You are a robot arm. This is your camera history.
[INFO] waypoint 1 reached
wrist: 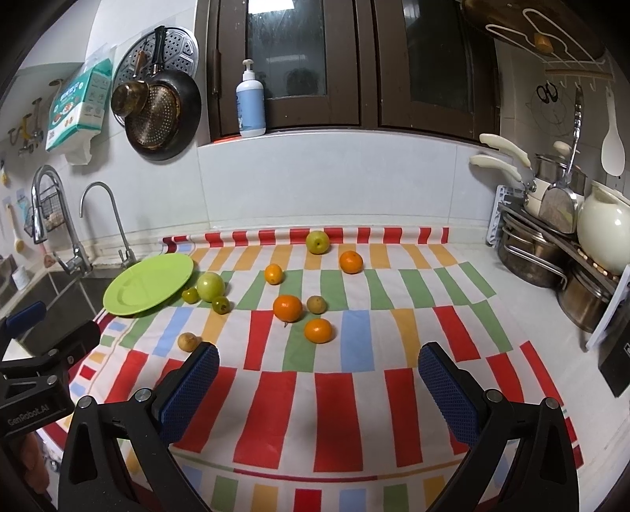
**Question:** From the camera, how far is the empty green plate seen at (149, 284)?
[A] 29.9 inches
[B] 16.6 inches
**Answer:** B

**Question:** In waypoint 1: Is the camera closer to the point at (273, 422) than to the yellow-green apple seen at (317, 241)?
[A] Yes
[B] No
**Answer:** A

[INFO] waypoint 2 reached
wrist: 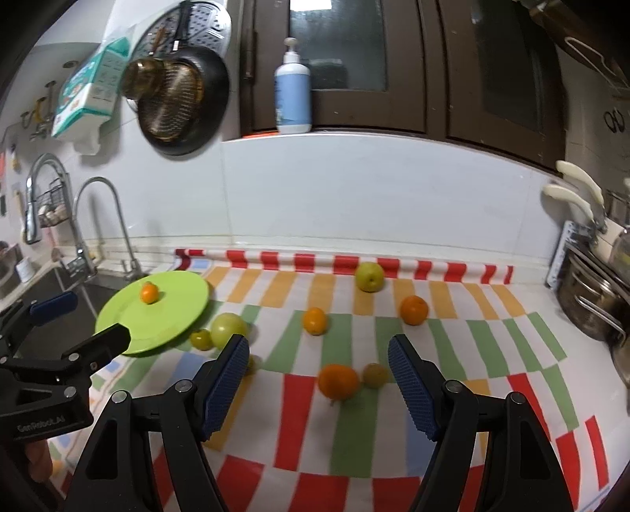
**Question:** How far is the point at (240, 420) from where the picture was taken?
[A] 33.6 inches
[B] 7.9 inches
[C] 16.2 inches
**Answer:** B

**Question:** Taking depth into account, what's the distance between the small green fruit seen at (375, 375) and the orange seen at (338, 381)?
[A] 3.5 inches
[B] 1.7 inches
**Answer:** B

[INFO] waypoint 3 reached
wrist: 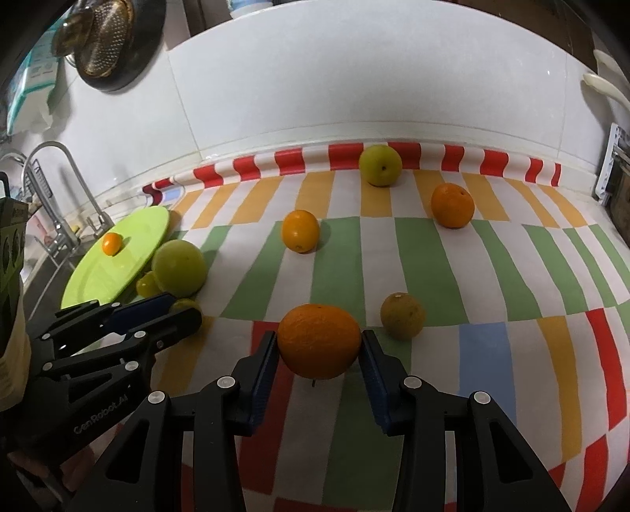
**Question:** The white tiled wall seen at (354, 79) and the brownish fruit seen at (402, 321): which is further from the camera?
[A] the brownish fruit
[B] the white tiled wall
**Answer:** B

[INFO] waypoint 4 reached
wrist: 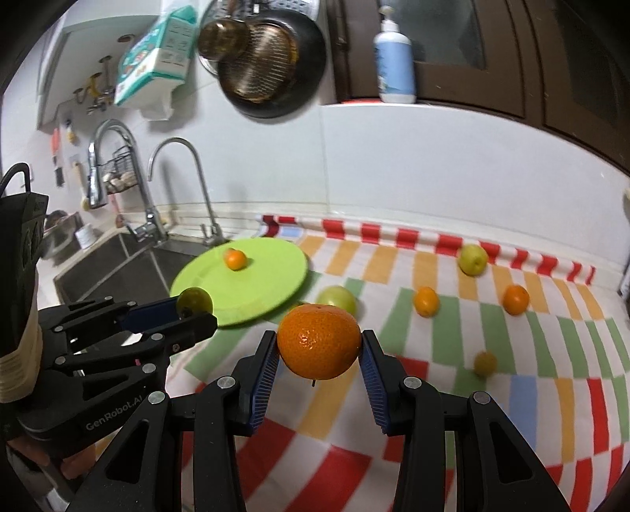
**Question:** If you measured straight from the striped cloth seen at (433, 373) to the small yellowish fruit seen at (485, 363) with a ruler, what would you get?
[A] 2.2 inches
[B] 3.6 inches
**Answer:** A

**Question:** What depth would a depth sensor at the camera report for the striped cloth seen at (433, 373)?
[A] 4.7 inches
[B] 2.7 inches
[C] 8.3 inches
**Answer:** C

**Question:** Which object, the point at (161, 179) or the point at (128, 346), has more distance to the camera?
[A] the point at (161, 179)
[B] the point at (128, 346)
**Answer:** A

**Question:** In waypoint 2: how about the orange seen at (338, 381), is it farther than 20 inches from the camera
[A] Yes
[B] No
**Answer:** B

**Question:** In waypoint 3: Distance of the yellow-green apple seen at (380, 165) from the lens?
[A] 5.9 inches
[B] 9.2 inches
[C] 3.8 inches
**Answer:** B

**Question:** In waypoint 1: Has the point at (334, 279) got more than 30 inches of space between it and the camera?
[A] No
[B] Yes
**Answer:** A

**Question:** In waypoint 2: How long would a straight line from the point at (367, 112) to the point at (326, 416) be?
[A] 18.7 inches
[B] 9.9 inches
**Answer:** A

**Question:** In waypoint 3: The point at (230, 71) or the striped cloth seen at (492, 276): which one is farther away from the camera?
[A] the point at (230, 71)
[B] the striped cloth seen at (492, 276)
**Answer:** A

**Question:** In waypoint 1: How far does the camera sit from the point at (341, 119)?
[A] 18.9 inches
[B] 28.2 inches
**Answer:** A

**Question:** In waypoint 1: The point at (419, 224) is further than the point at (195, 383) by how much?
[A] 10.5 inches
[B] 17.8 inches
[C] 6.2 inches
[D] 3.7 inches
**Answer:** B

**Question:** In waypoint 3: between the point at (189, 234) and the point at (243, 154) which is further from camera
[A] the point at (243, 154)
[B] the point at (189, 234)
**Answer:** A

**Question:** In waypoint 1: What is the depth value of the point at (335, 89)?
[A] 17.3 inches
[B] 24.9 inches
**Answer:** A

